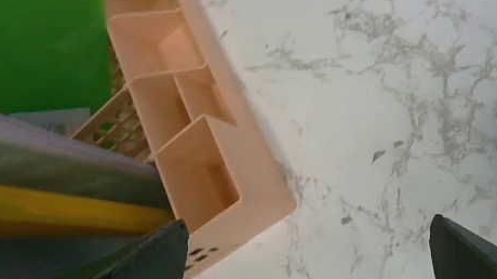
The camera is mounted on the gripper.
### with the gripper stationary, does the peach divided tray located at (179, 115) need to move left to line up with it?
no

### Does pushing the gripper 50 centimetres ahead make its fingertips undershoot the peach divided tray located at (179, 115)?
no

